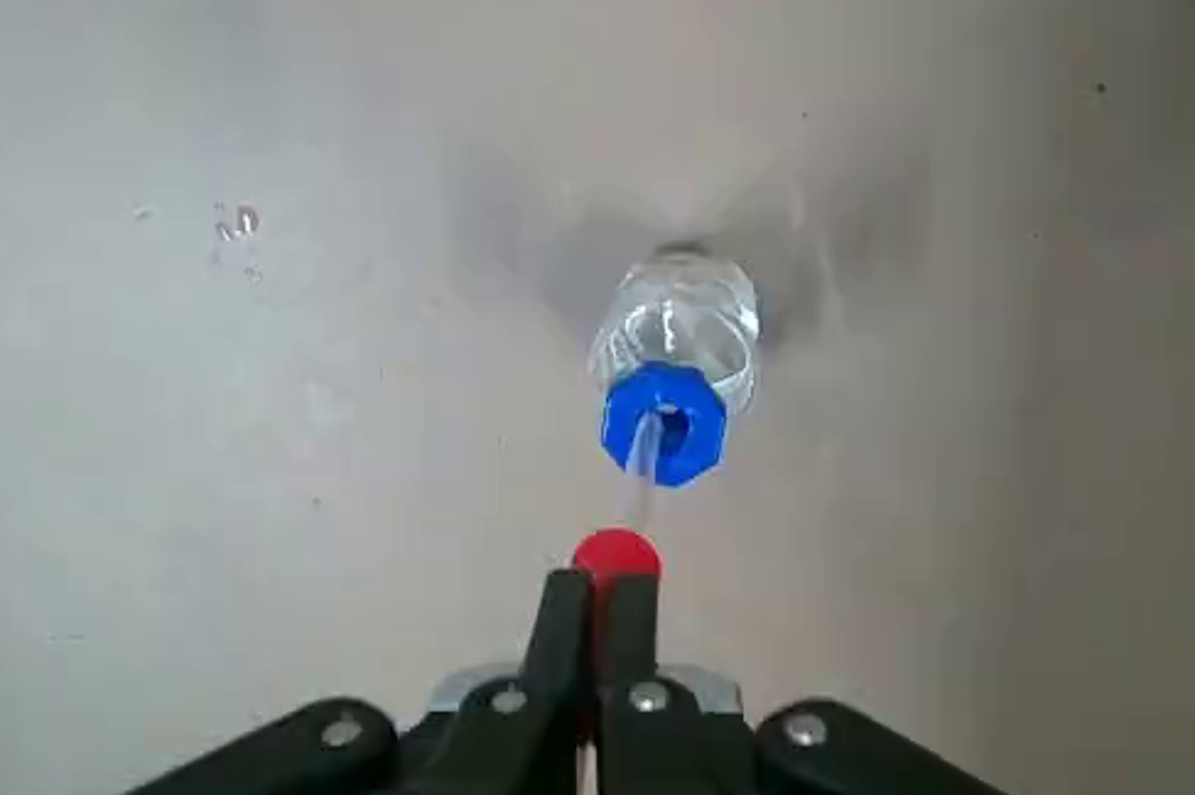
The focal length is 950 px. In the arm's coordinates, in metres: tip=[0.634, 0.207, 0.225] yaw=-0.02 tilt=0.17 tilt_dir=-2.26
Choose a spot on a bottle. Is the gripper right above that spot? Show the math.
Bottle: pixel (673, 354)
Going straight down, the gripper lands at: (671, 381)
Offset right in the picture ≈ -0.001 m
Offset up in the picture ≈ 0.002 m
Picture right, in the arm's axes = (cos(yaw), sin(yaw)) = (cos(-0.02), sin(-0.02)) = (1.000, -0.020)
Picture up, in the arm's axes = (-sin(yaw), cos(yaw)) = (0.020, 1.000)
Move = offset right × picture right + offset up × picture up = -0.001 × (1.000, -0.020) + 0.002 × (0.020, 1.000) = (-0.001, 0.002) m
Goal = tip + move = (0.634, 0.207) + (-0.001, 0.002) = (0.633, 0.209) m
Length of the move = √((-0.001)² + 0.002²) = 0.002 m
Lined up (within 0.02 m)? 0.002 < 0.02, so yes
